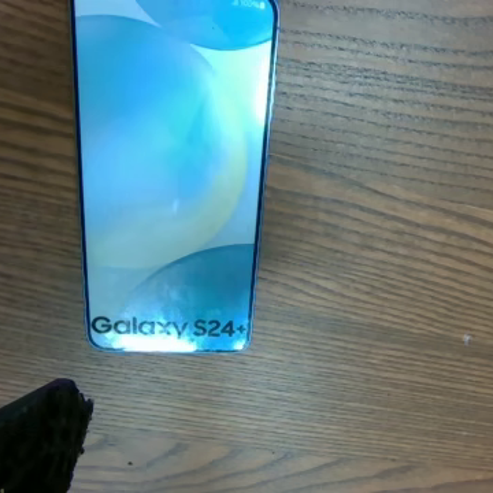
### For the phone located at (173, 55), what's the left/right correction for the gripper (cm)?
left: 4.7 cm

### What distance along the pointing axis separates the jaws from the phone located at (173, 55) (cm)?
11.0 cm

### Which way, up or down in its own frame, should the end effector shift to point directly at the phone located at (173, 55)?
up

